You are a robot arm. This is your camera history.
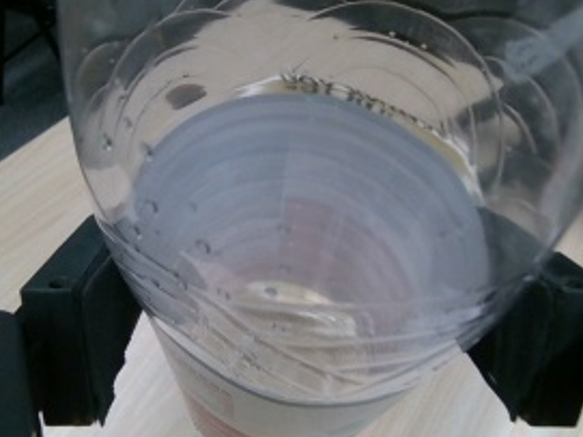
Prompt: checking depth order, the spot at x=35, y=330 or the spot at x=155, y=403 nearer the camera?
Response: the spot at x=35, y=330

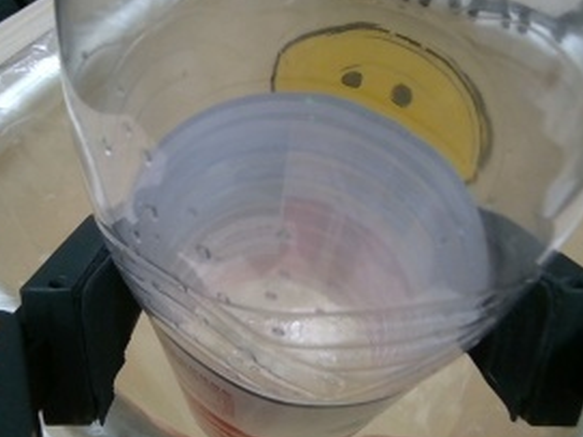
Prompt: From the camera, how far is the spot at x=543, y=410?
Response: 7.7cm

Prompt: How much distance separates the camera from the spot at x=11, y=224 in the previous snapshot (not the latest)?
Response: 42.3cm

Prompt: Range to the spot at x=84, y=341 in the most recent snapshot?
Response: 6.8cm

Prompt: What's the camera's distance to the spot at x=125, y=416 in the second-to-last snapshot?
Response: 32.4cm

